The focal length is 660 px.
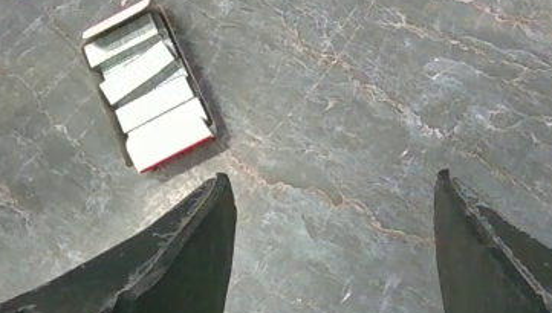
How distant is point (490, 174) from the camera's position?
27.1 centimetres

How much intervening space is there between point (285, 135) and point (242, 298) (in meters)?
0.07

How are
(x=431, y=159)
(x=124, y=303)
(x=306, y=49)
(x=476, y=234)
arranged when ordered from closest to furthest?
(x=124, y=303) → (x=476, y=234) → (x=431, y=159) → (x=306, y=49)

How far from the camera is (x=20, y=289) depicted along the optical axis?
307 millimetres

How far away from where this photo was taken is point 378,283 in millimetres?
272

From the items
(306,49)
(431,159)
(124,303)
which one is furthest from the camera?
(306,49)

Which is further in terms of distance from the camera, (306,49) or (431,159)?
(306,49)

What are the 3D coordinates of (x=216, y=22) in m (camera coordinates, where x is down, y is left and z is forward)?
(-0.065, 0.028, 0.317)

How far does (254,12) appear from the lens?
313mm

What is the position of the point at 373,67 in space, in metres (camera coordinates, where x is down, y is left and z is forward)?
(-0.040, -0.044, 0.293)

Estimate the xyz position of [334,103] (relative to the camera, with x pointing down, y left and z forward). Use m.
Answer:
(-0.024, -0.027, 0.294)

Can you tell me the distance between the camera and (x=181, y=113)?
294 millimetres

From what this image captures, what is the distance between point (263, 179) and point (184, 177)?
3.6 cm

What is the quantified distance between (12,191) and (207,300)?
0.23 m

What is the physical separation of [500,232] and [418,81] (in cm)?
18.9

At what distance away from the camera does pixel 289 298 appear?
0.915ft

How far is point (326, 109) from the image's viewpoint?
294 mm

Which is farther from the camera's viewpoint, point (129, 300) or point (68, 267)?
point (68, 267)

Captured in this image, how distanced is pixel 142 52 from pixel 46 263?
0.10 meters

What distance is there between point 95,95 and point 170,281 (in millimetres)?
243

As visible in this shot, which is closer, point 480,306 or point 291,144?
point 480,306

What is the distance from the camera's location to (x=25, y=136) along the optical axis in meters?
0.33

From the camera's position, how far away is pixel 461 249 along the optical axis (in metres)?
0.12
